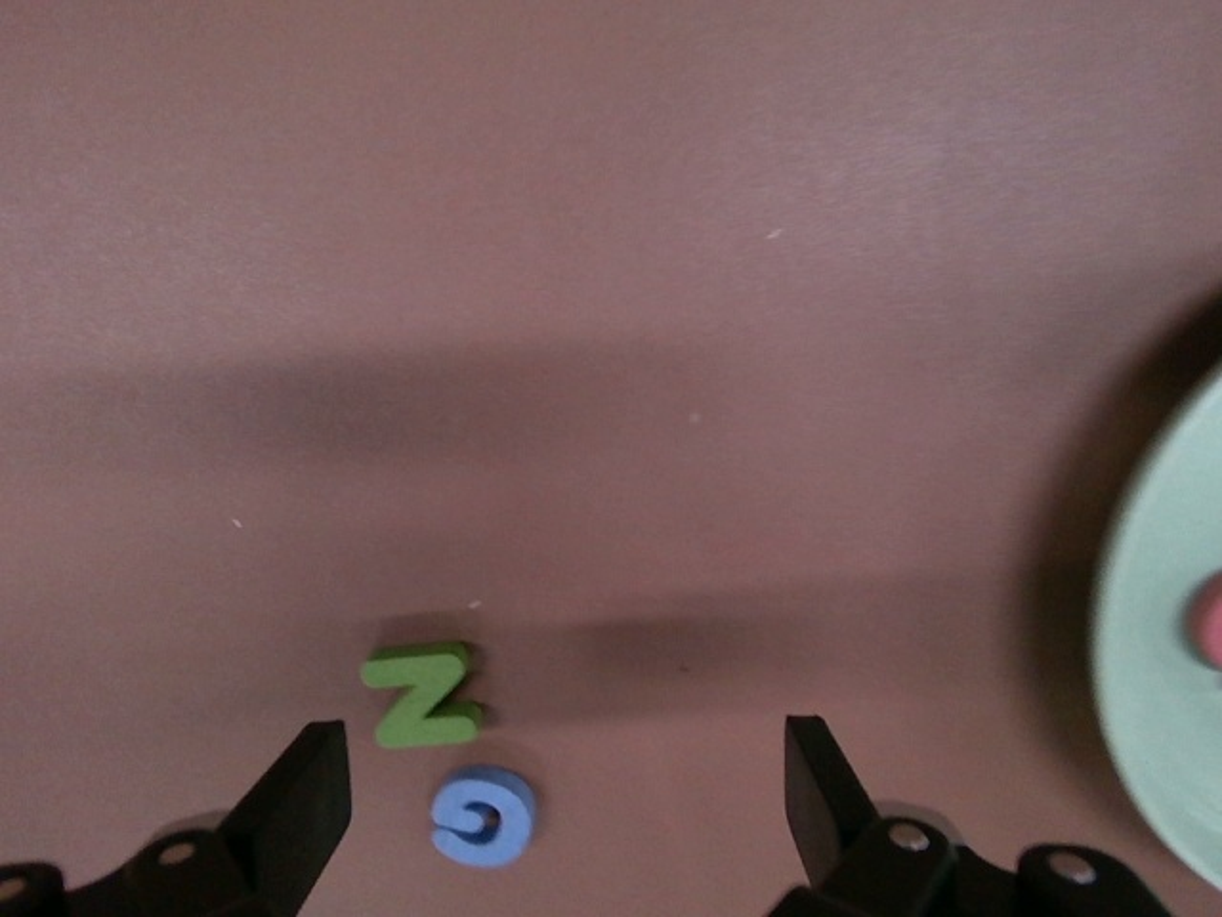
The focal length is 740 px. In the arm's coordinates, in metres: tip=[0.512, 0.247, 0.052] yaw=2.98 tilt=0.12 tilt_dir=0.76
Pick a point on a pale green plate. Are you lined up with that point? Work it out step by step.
Pale green plate: pixel (1156, 692)
Spot straight below the gripper: (589, 624)
Gap right in the picture: about 0.160 m
Gap up in the picture: about -0.017 m
Picture right, in the arm's axes = (cos(yaw), sin(yaw)) = (cos(2.98), sin(2.98)) = (-0.987, 0.161)
Picture up, in the arm's axes = (-sin(yaw), cos(yaw)) = (-0.161, -0.987)
Move = gap right * picture right + gap up * picture up = 0.160 * (-0.987, 0.161) + (-0.017) * (-0.161, -0.987) = (-0.155, 0.043) m
New position = tip + move = (0.512, 0.247) + (-0.155, 0.043) = (0.357, 0.290) m
Length of the move = sqrt((-0.155)^2 + 0.043^2) = 0.161 m
Lined up (within 0.02 m)? 0.161 >= 0.02, so no
